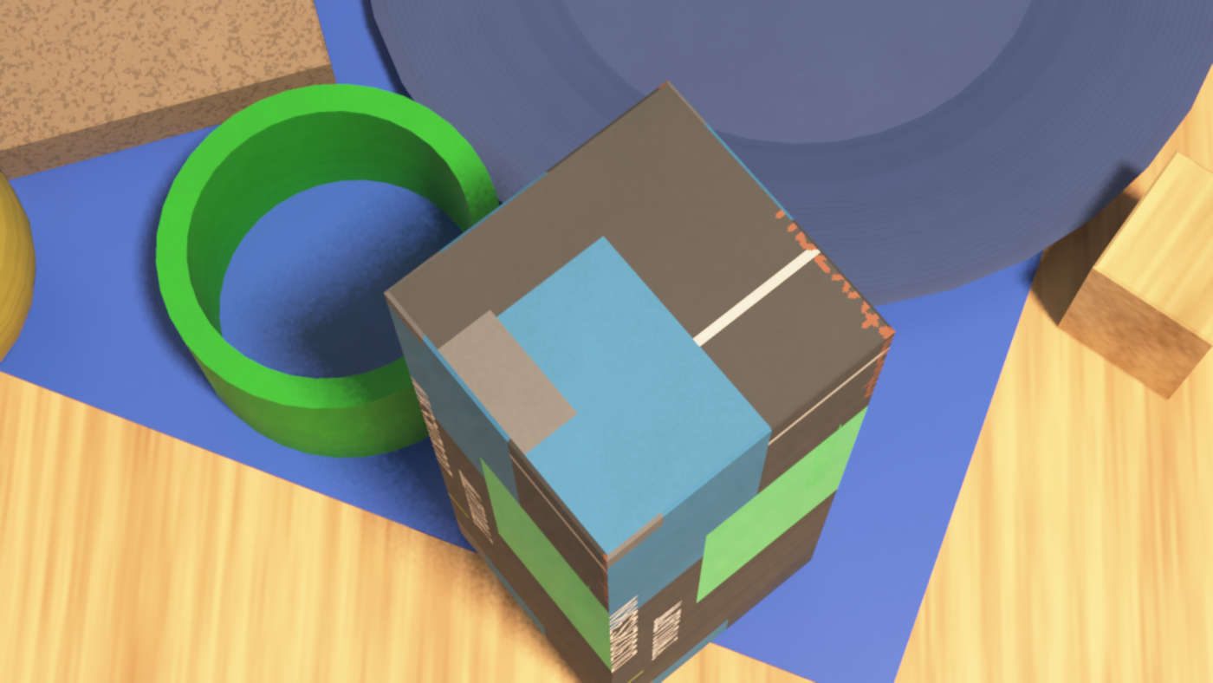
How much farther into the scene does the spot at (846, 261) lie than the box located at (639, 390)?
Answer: The spot at (846, 261) sits 8.0 inches further back.
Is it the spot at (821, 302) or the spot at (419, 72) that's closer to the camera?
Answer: Should be the spot at (821, 302).
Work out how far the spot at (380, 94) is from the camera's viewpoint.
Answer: That's 22.6 inches.
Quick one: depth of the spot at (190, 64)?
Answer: It's about 24.0 inches away.
